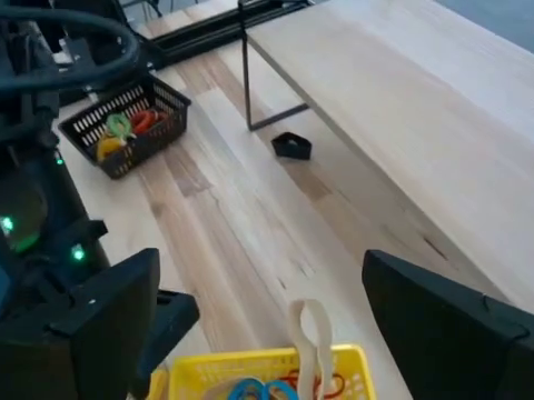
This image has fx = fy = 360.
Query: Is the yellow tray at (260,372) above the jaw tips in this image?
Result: No
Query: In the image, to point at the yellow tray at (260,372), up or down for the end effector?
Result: Down
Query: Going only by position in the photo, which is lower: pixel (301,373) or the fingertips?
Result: Pixel (301,373)
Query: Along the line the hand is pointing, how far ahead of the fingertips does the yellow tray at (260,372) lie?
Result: About 13.8 centimetres
